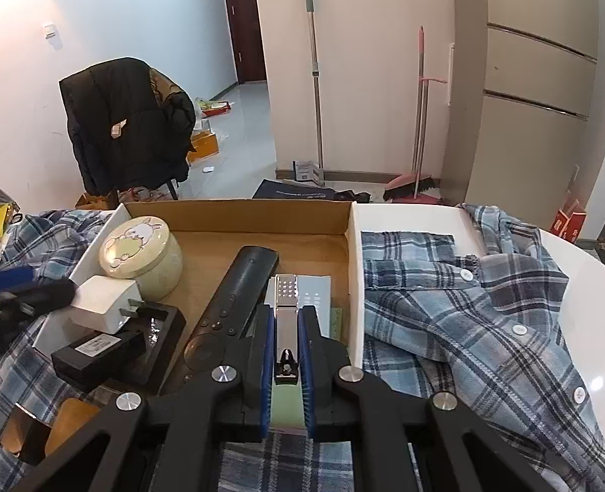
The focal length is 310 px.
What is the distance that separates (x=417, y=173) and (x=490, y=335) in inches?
52.78

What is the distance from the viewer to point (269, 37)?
126.9cm

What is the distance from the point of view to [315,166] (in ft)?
5.565

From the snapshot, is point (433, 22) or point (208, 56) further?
point (208, 56)

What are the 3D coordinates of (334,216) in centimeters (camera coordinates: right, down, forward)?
(2.8, -2.6, 27.1)

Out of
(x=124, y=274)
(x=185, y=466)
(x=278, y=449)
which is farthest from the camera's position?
(x=124, y=274)

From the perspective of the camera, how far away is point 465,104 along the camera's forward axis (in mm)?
1081

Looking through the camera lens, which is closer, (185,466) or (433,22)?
(185,466)

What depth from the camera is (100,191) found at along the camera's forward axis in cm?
133.7

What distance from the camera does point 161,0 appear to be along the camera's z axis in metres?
1.969

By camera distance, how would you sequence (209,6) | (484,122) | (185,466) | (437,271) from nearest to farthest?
(185,466) < (437,271) < (484,122) < (209,6)

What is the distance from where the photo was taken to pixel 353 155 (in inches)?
63.81

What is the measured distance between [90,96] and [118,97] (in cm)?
14.6

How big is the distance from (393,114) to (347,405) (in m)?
1.586

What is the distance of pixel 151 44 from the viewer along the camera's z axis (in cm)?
203.3

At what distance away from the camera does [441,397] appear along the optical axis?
6.8 cm

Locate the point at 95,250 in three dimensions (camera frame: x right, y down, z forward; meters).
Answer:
(-0.197, 0.006, 0.247)

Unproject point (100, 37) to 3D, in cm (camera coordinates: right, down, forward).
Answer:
(-141.2, -148.2, 146.3)

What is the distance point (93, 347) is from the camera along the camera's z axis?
164mm

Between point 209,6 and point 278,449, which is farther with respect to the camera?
point 209,6

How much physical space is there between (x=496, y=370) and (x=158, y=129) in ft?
4.694

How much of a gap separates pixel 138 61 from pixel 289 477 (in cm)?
152.0

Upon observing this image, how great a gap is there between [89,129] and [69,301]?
138.6cm
